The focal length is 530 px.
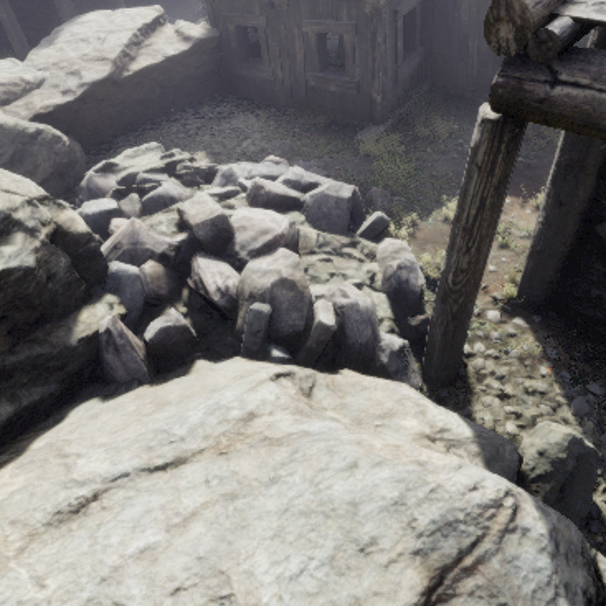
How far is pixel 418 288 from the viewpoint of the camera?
7297 mm

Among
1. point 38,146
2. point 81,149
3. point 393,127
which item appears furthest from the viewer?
point 393,127

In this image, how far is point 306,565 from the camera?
3741 mm

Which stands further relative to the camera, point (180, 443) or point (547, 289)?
point (547, 289)

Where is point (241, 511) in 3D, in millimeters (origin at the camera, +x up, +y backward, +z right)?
(-1555, -4125, -462)

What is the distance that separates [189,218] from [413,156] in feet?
17.7

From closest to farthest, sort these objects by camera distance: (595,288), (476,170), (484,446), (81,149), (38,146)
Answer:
(476,170) < (484,446) < (595,288) < (38,146) < (81,149)

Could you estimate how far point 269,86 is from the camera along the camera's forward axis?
12716mm

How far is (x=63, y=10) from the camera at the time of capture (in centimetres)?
1390

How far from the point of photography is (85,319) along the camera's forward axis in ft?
20.7

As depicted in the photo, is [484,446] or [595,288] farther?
[595,288]

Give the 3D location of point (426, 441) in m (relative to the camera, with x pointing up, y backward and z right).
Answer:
(-1.26, -4.99, 1.14)

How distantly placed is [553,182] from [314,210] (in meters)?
3.35

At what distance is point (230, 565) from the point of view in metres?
3.80

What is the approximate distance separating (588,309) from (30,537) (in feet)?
22.4

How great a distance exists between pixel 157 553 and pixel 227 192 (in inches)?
230

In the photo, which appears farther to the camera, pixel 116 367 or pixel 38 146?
pixel 38 146

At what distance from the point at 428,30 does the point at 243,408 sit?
10.6 metres

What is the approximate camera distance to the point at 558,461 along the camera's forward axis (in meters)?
5.33

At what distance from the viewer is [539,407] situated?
21.1ft

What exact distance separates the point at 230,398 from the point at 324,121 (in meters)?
8.50

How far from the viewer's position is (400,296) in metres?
7.27

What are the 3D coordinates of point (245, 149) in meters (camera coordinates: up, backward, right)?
(3.43, -11.47, -1.28)
